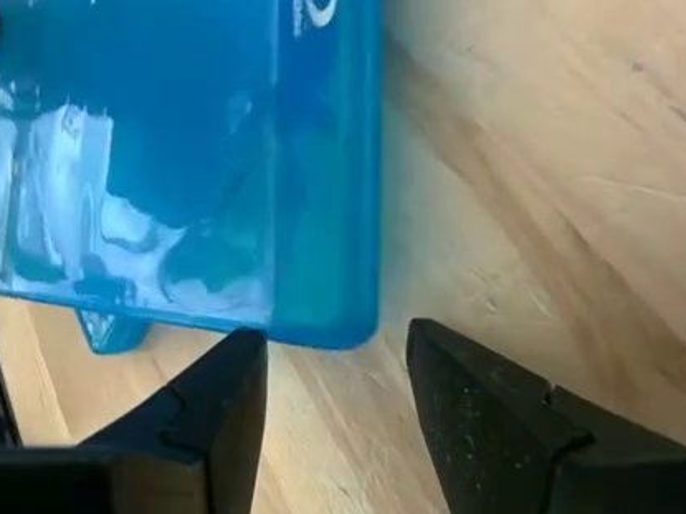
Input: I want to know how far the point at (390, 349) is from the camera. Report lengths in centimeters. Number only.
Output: 11.3
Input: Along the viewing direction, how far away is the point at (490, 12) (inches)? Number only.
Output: 3.9
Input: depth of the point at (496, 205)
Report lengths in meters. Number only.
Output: 0.100
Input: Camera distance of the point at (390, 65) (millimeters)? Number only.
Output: 112
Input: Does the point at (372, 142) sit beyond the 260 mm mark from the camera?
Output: no
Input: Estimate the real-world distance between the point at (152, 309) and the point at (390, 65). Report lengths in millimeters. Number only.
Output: 84
